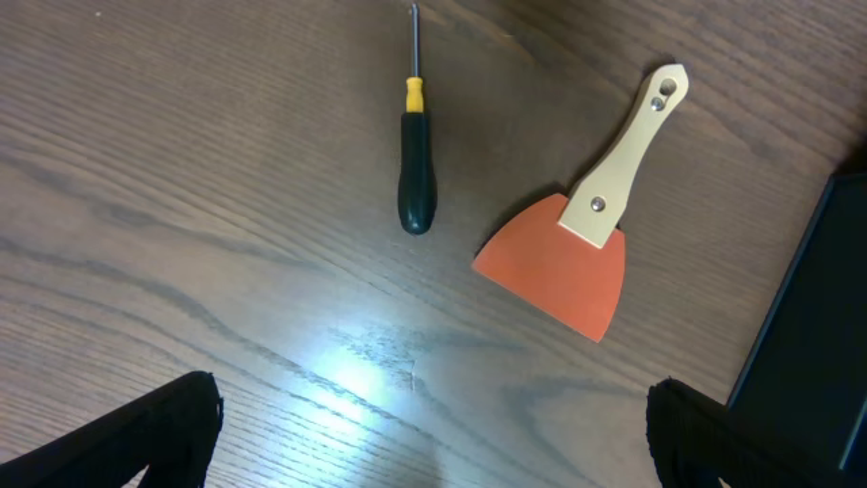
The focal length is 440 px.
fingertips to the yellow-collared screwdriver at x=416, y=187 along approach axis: 19.1 centimetres
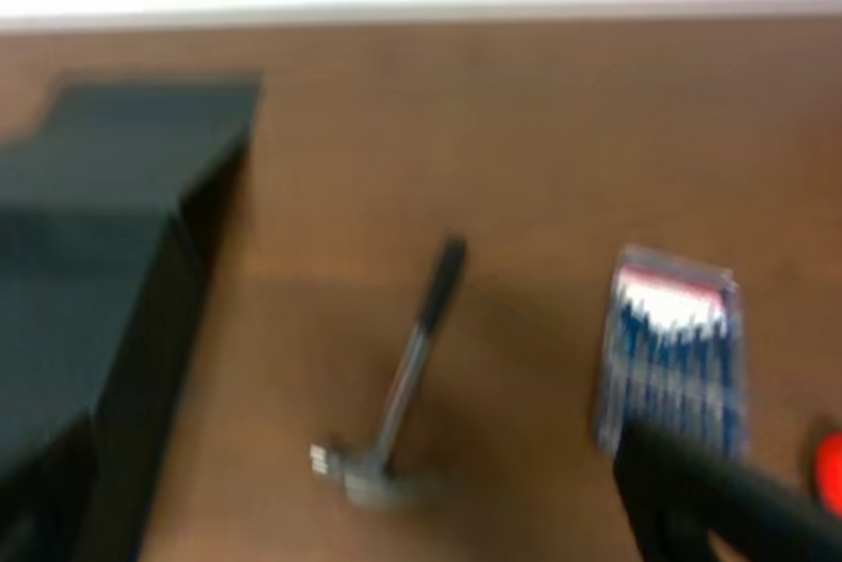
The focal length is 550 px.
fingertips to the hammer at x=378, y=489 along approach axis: 13.7 centimetres
